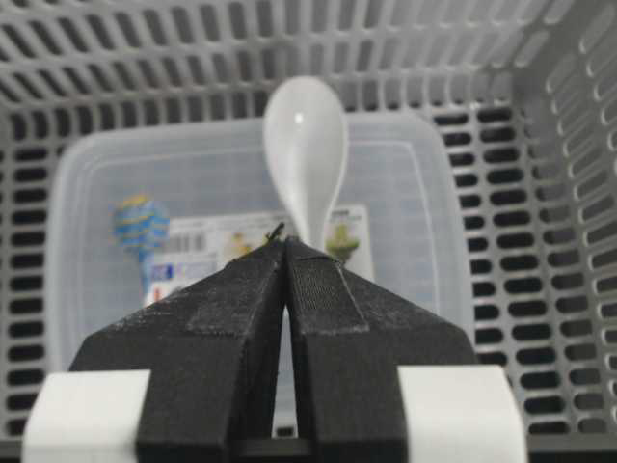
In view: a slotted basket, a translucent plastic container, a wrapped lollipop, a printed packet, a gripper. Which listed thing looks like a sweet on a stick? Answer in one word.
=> Lollipop
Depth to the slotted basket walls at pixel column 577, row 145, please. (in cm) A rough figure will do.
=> 38
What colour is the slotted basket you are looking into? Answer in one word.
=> Grey
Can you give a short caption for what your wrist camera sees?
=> Gripper over container in slotted basket
